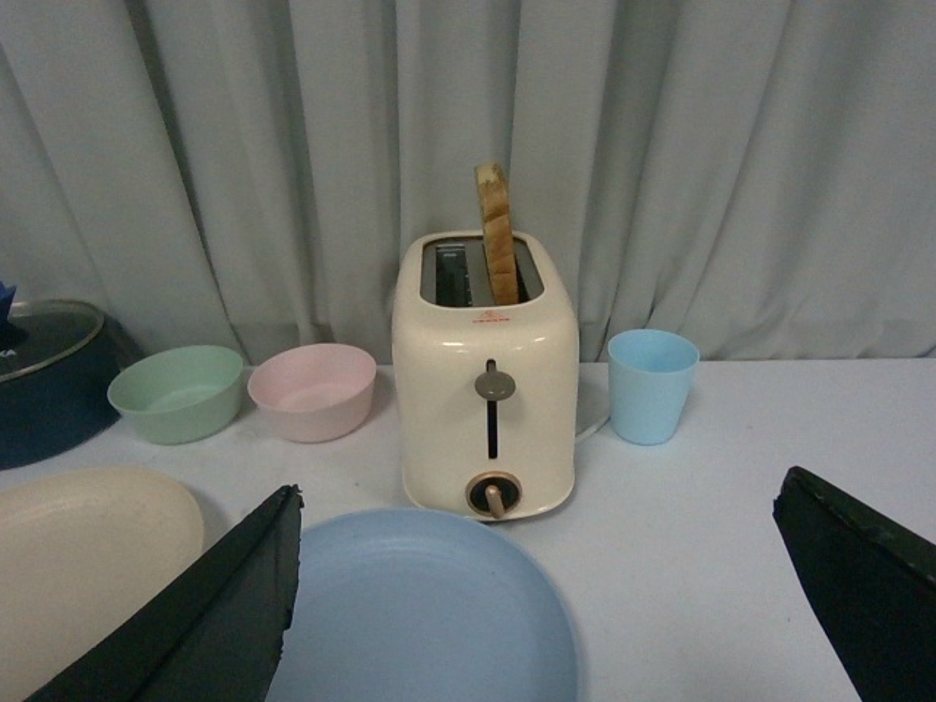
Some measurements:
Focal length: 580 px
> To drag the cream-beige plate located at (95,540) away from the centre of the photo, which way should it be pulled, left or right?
left
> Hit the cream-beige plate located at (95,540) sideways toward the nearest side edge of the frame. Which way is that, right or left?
left
